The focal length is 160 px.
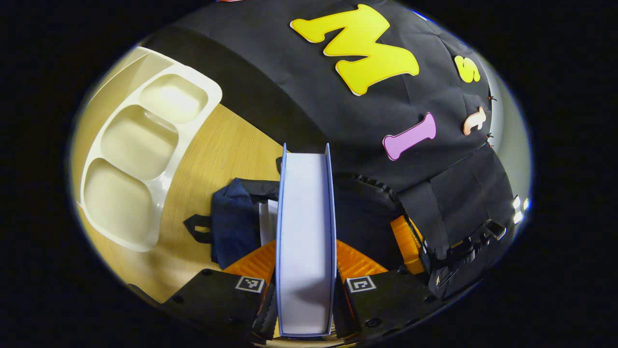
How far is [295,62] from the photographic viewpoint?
0.296 metres

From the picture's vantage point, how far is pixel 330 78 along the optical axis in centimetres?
35.2

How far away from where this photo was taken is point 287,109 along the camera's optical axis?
42.8 cm

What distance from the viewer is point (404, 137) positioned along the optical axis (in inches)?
20.81

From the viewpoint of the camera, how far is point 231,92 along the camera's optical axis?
338 millimetres

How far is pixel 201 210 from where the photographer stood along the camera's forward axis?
0.234m

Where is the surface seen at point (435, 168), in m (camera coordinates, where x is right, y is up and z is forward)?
(0.772, 0.049, 0.683)

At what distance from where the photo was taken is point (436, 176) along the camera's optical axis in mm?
709

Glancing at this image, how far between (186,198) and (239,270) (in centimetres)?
22.6

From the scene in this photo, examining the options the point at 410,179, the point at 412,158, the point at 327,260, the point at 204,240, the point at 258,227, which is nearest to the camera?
the point at 327,260

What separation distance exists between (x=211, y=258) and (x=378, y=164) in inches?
28.15

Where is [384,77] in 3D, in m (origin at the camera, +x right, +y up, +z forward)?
(0.240, 0.351, 0.336)

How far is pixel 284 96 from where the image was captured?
0.387m

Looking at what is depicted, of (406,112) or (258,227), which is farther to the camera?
(406,112)

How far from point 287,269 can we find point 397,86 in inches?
23.03

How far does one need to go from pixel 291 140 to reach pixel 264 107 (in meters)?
0.178

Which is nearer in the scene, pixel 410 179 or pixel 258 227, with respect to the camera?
pixel 258 227

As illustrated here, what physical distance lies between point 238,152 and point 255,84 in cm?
22.5

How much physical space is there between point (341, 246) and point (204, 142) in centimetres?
36.4

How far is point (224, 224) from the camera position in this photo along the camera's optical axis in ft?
0.787

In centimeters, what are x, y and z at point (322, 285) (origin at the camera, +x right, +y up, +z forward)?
(1.0, -8.8, 8.1)

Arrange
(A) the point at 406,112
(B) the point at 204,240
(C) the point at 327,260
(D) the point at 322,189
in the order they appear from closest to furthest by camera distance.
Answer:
(C) the point at 327,260
(D) the point at 322,189
(B) the point at 204,240
(A) the point at 406,112
